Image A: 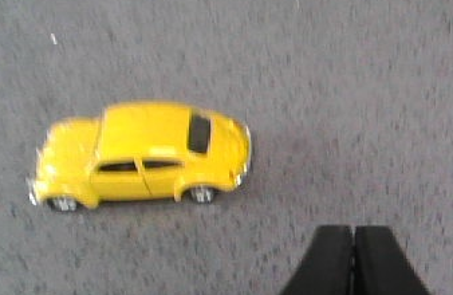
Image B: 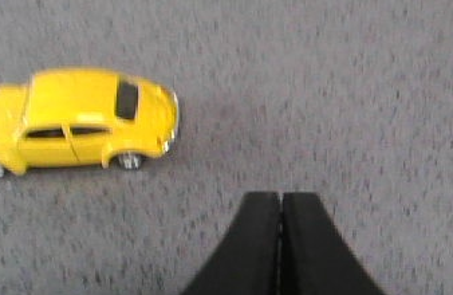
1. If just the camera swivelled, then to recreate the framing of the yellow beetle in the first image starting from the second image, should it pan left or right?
Left.
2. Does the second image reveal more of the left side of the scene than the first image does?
No.
